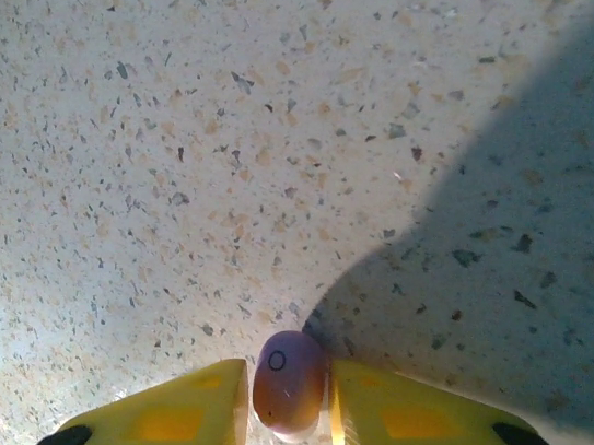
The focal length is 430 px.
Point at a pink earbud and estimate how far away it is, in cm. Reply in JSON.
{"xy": [286, 387], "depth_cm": 9.0}
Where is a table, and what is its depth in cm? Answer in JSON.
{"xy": [258, 119], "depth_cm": 9.6}
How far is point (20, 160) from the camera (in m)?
0.151
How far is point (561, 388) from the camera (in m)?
0.074
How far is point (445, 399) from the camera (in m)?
0.070
